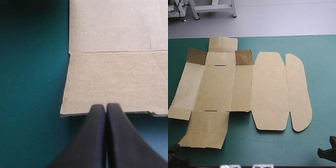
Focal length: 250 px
Give the distance from the end effector fingertips to the box located at column 156, row 13. In cm, please. Answer in JSON.
=> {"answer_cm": 15.9}
